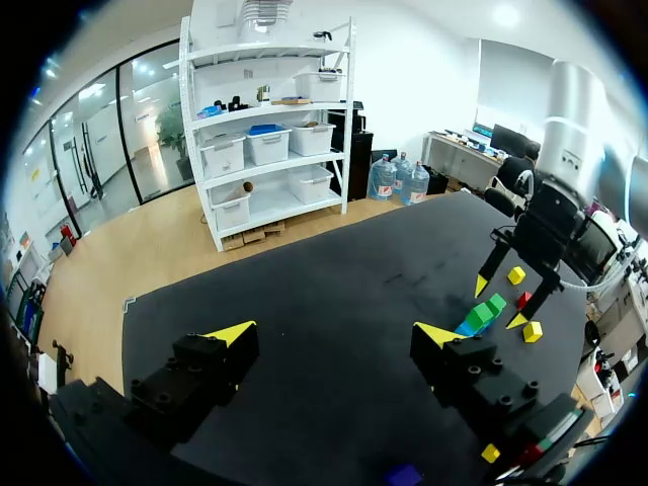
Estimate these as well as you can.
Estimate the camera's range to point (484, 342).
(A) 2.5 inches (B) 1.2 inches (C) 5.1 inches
A
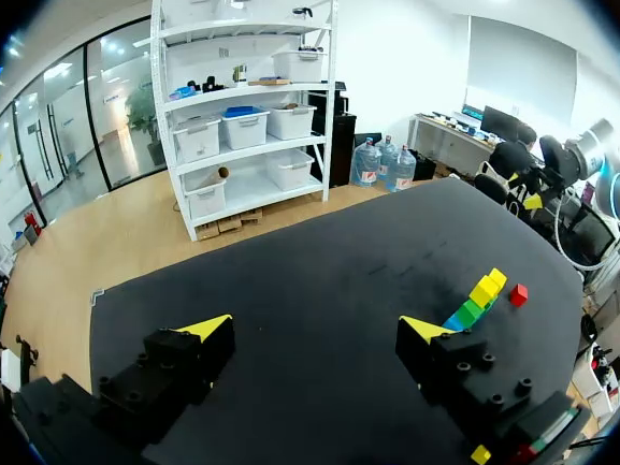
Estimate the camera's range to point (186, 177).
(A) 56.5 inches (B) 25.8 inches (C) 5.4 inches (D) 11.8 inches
A
